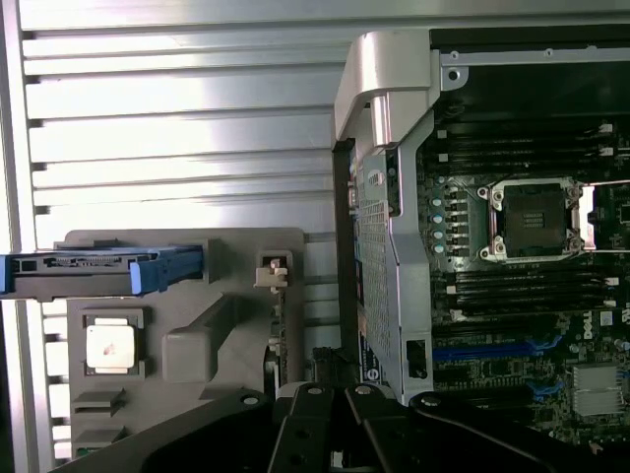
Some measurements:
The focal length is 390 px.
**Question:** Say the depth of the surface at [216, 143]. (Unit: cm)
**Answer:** around 36.1 centimeters

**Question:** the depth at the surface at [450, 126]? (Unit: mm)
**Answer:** around 341 millimeters

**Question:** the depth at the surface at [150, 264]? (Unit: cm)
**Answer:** around 20.7 centimeters

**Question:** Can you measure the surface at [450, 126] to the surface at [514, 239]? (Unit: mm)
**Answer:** around 118 millimeters

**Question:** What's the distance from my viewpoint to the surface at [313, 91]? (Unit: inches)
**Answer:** around 14.2 inches

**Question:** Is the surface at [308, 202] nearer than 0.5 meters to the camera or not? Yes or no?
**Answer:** yes

